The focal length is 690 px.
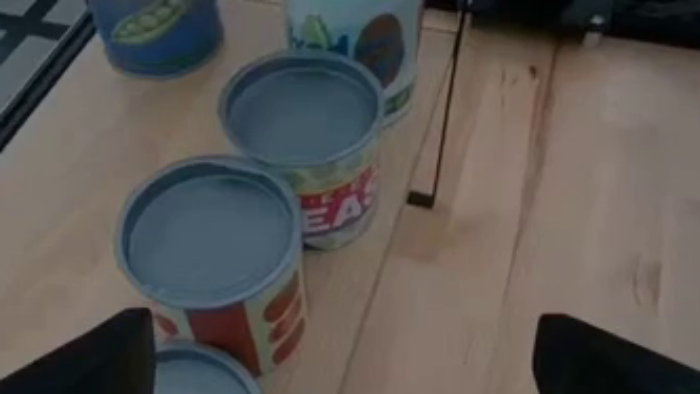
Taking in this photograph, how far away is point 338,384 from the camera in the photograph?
0.827 feet

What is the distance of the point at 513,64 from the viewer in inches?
23.18

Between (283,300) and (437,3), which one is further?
(437,3)

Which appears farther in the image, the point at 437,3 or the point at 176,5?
the point at 437,3

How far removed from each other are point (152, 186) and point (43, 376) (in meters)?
0.165

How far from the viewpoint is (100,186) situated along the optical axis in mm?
307

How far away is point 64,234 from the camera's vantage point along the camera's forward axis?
290mm

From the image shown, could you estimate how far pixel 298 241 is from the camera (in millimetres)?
223

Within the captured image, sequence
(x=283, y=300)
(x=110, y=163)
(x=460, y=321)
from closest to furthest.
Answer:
(x=283, y=300), (x=110, y=163), (x=460, y=321)

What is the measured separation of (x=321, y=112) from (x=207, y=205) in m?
0.059

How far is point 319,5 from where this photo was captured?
0.904 feet

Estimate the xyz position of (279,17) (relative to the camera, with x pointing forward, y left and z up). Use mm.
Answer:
(382, 40, 99)

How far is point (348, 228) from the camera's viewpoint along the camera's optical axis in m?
0.281

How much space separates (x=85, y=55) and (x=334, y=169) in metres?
0.195

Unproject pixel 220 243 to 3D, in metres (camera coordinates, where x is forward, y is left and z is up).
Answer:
(0.228, 0.044, -0.016)

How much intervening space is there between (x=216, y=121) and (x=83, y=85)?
8.0 cm

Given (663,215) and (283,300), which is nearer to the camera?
(283,300)

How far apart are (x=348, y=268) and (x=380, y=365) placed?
15.3cm

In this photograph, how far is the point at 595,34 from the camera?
0.594 metres

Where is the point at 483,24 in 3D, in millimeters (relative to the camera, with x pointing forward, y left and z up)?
(620, -116, 152)

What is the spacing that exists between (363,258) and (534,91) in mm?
333

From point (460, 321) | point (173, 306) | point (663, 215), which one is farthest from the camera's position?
point (663, 215)

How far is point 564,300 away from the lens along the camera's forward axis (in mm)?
446
